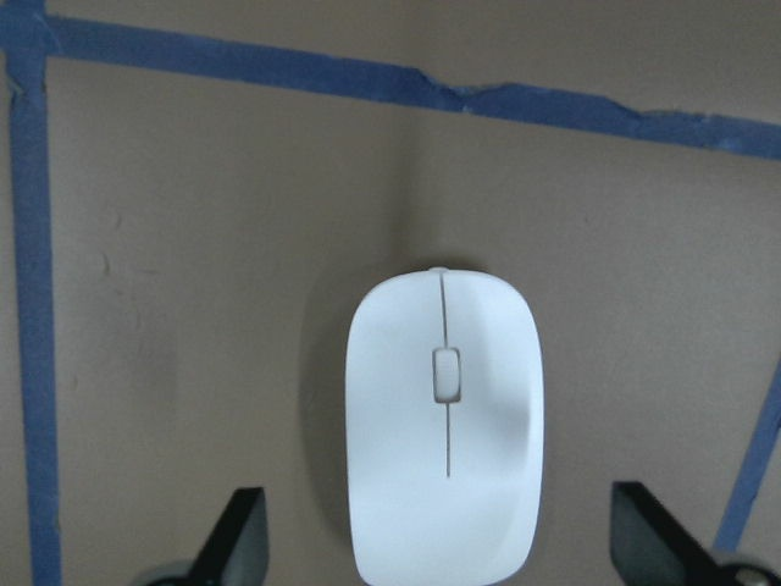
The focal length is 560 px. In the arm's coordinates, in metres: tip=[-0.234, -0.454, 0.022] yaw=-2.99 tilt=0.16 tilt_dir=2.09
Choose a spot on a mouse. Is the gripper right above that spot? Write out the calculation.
Mouse: pixel (446, 409)
Going straight down, the gripper lands at: (433, 487)
Error right in the image ≈ 0.003 m
Error up in the image ≈ 0.025 m
Image right, in the arm's axes = (cos(yaw), sin(yaw)) = (cos(-2.99), sin(-2.99)) = (-0.989, -0.151)
Image up, in the arm's axes = (-sin(yaw), cos(yaw)) = (0.151, -0.989)
Move = error right × image right + error up × image up = 0.003 × (-0.989, -0.151) + 0.025 × (0.151, -0.989) = (0.001, -0.025) m
Goal = tip + move = (-0.234, -0.454) + (0.001, -0.025) = (-0.233, -0.479) m
Distance to move = √(0.001² + (-0.025)²) = 0.025 m
Lined up (within 0.02 m)? 0.025 ≥ 0.02, so no
